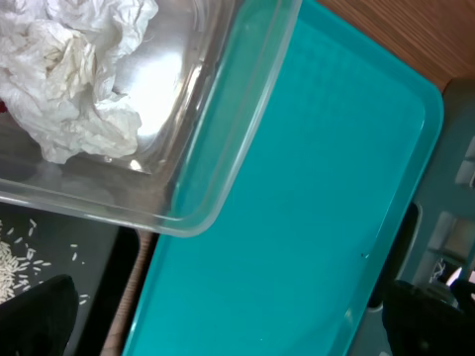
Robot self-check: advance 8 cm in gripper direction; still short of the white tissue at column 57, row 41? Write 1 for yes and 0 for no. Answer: 1
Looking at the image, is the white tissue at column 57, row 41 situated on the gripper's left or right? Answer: Left
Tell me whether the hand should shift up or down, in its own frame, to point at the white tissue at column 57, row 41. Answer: Up
